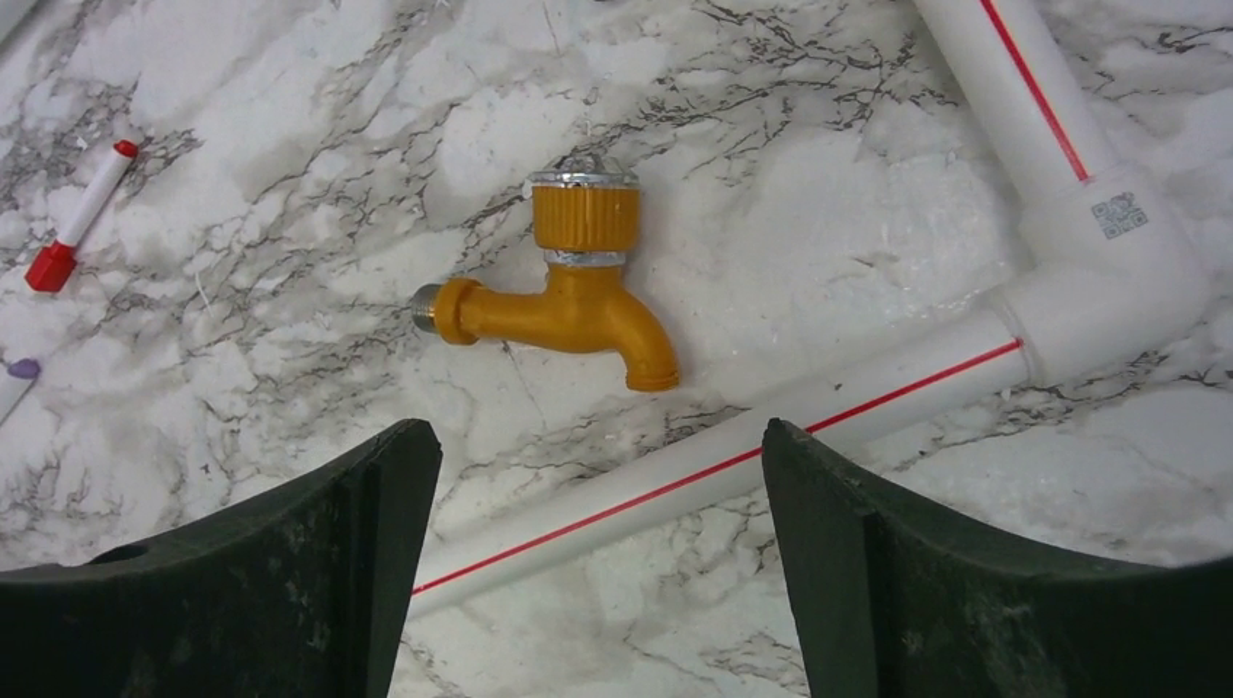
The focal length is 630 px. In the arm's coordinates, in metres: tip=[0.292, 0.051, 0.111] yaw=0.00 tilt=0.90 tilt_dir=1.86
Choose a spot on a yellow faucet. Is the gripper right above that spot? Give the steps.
Yellow faucet: at (583, 319)
Going straight down, the gripper lands at: (695, 395)
Gap right in the picture ~ -0.035 m
Gap up in the picture ~ 0.029 m
Picture right, in the arm's axes = (cos(yaw), sin(yaw)) = (cos(0.00), sin(0.00)) = (1.000, 0.000)
Picture up, in the arm's axes = (-sin(yaw), cos(yaw)) = (0.000, 1.000)
Move = gap right * picture right + gap up * picture up = -0.035 * (1.000, 0.000) + 0.029 * (0.000, 1.000) = (-0.035, 0.029) m
New position = tip + move = (0.292, 0.051) + (-0.035, 0.029) = (0.257, 0.080) m
Distance to move = sqrt((-0.035)**2 + 0.029**2) = 0.045 m
Lined up (within 0.02 m)? 0.045 >= 0.02, so no
